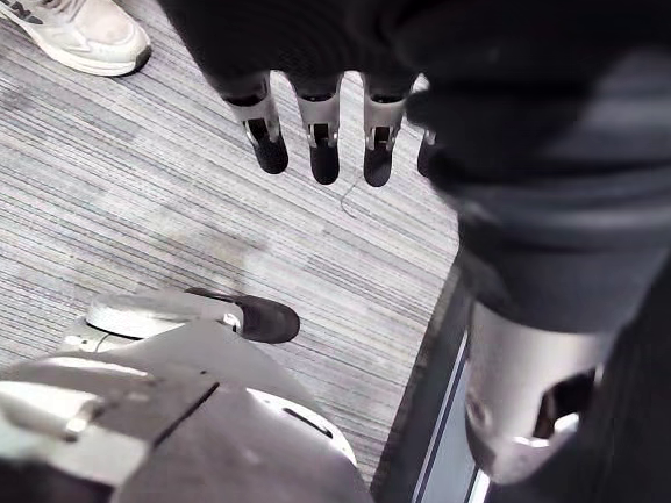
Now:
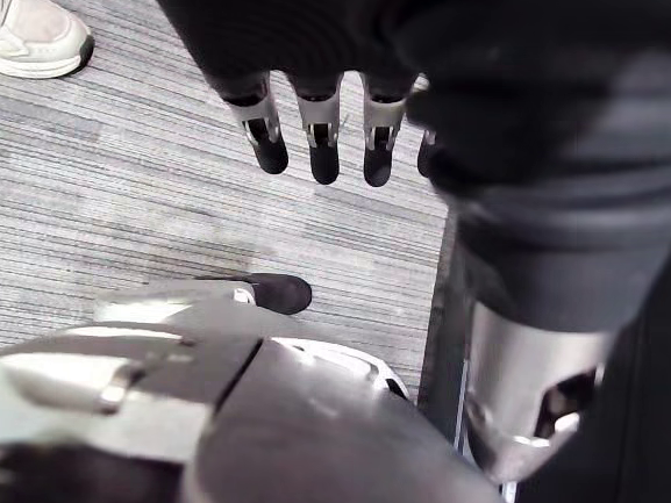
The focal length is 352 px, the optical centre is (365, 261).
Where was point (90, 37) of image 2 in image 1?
[148, 47]
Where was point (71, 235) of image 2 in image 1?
[83, 223]
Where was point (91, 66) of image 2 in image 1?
[143, 73]
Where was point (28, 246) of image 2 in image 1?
[39, 226]
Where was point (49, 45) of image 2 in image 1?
[109, 47]
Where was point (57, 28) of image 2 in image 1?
[120, 33]
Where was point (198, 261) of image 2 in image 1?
[196, 273]
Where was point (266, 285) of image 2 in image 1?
[257, 309]
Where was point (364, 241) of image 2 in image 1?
[362, 285]
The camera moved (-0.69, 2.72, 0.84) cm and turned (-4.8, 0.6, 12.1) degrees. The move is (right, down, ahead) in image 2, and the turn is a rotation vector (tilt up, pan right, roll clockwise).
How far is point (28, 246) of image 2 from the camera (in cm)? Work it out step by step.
In image 1: (39, 226)
Lens distortion: small
Corrected for the turn = (39, 226) rotated by (4.8, -0.6, -12.1) degrees = (28, 267)
Disparity in y = 267 − 246 = 21 px
Pixels from centre = 267 − 261 = 6 px
Depth = (focal length × move down − pixels from centre × move ahead) ÷ disparity = (352 × 2.72 − 6 × 0.84) ÷ 21 = (957.44 − 5.04) ÷ 21 = 952.4 ÷ 21 = 45.4 cm
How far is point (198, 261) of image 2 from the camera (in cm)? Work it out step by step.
In image 1: (196, 273)
Lens distortion: small
Corrected for the turn = (196, 273) rotated by (4.8, -0.6, -12.1) degrees = (195, 279)
Disparity in y = 279 − 261 = 18 px
Pixels from centre = 279 − 261 = 18 px
Depth = (focal length × move down − pixels from centre × move ahead) ÷ disparity = (352 × 2.72 − 18 × 0.84) ÷ 18 = (957.44 − 15.12) ÷ 18 = 942.32 ÷ 18 = 52.4 cm
